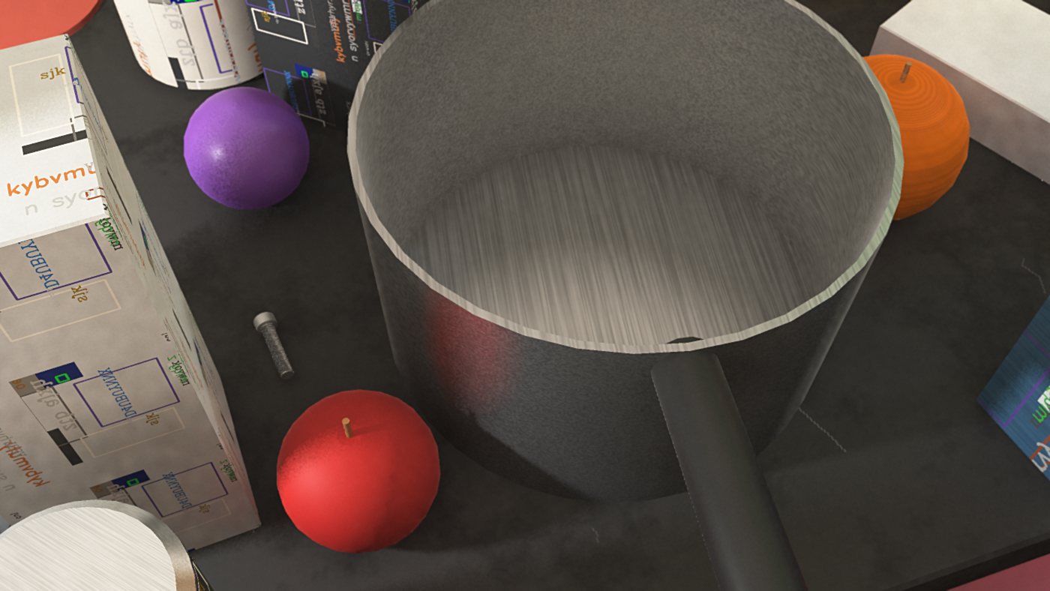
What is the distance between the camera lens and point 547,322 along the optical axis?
0.464m

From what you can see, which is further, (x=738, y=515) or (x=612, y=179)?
(x=612, y=179)

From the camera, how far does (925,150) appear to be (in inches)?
17.76

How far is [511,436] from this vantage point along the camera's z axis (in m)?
0.390

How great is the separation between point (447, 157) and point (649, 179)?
0.101m

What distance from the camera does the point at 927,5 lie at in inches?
21.50

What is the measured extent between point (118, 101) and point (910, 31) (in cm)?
41.0

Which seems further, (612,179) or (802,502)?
(612,179)

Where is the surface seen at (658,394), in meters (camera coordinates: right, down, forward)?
(0.041, 0.031, 0.326)

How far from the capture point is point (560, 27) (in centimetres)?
46.5

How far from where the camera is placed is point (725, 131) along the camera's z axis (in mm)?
491

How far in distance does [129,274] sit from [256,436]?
0.171m

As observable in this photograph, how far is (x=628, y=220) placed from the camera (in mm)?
499

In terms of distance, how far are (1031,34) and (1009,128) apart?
0.057 meters

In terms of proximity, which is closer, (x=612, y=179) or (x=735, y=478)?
(x=735, y=478)

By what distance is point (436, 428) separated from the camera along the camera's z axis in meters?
0.436

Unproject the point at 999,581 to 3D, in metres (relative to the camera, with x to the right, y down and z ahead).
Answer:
(0.484, 0.292, 1.073)

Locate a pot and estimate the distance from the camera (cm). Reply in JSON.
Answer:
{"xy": [623, 240], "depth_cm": 49.2}
